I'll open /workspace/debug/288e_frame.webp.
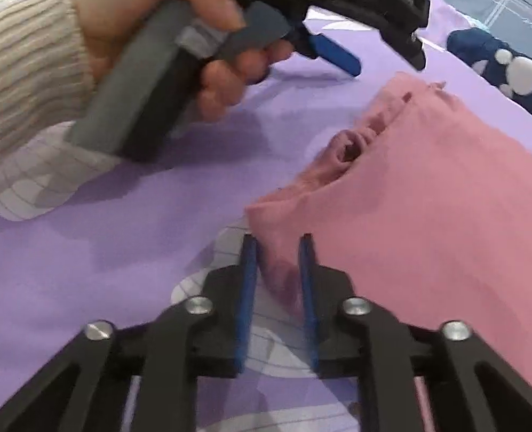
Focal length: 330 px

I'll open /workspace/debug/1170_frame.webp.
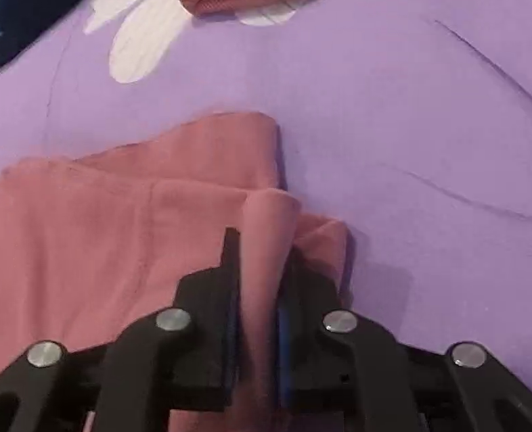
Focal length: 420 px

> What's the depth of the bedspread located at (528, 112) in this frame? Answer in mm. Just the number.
99
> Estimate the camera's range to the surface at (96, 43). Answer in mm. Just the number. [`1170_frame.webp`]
230
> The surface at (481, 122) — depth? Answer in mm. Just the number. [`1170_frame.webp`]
106
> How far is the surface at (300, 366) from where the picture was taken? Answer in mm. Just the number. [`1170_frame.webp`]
78
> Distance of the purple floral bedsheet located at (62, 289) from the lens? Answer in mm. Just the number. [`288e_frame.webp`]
119
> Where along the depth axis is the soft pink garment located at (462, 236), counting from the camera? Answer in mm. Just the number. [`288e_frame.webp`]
162
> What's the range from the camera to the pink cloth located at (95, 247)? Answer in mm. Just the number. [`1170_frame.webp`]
157
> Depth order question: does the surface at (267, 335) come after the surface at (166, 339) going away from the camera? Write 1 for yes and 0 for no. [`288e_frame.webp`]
1
